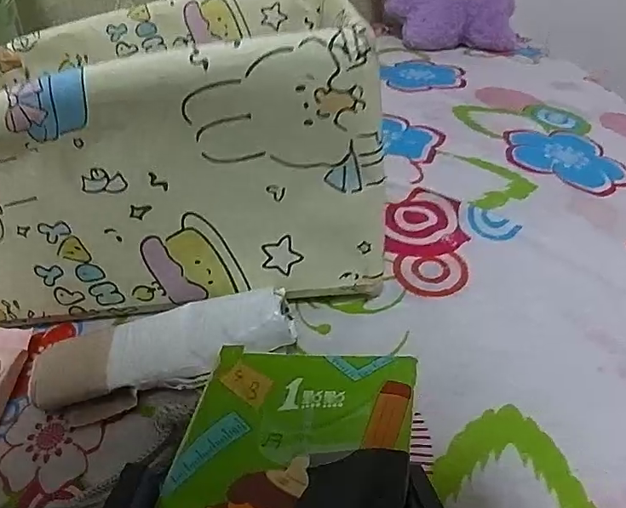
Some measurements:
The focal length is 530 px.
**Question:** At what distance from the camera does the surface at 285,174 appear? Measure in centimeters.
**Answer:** 16.2

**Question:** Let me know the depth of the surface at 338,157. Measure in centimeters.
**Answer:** 15.9

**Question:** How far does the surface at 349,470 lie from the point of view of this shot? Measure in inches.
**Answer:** 4.0

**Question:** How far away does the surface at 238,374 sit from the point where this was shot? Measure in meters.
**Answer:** 0.130

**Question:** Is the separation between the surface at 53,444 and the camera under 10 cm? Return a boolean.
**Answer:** False

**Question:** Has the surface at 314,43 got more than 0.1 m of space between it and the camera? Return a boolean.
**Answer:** True

